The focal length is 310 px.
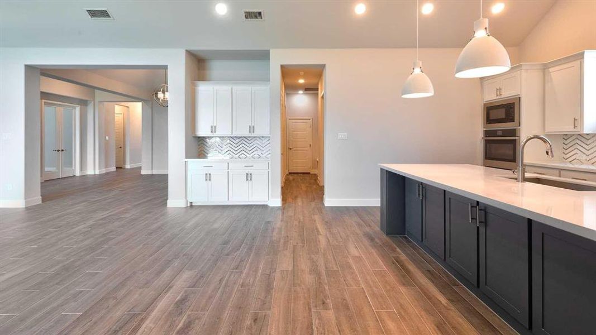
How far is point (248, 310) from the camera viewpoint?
6.70 feet

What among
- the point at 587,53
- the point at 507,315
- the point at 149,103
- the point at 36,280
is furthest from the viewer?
the point at 149,103

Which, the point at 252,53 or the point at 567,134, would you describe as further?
the point at 252,53

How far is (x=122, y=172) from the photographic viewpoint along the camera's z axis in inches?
453

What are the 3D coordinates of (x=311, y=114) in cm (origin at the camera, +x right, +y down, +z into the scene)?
(51, -194, 1129)

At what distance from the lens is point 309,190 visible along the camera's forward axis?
7.38 meters

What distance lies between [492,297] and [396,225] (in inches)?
69.7

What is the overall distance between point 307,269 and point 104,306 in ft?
5.01

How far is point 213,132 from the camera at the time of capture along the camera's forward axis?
579 cm

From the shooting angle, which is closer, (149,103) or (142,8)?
(142,8)

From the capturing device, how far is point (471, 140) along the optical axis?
5.46m

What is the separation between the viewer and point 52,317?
6.39 feet

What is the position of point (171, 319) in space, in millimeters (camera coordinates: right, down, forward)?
(-785, 943, 1928)

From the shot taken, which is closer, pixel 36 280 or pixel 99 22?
pixel 36 280

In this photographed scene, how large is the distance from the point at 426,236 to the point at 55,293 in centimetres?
313

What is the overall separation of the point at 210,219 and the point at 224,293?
245 cm

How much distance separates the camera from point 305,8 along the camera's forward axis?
458 centimetres

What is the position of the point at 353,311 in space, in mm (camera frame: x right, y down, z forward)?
(363, 939, 2016)

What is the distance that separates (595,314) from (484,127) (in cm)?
466

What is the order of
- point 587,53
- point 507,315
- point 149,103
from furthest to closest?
1. point 149,103
2. point 587,53
3. point 507,315

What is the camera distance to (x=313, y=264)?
9.27 ft

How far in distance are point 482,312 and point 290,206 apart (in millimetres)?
3809

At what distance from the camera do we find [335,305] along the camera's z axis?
211cm
